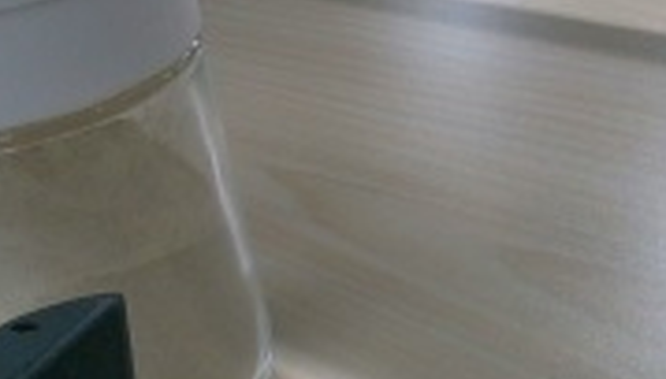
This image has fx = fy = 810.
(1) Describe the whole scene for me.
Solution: A clear, see-through container with a pale grey or white lid stands at the left, partly cut off by the edge of the photo. It is on a light surface with a wood grain, which is otherwise mostly bare. A dark piece, probably part of the gripper, shows in the lower left corner, and the picture is slightly blurry.
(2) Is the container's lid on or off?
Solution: The lid is on the container.
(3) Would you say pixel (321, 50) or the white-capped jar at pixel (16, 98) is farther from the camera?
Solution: pixel (321, 50)
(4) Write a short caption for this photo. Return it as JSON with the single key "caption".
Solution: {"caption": "A clear container with a pale lid on a light wood-grain surface"}
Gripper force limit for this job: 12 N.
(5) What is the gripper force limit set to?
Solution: The gripper force limit is 12 N.
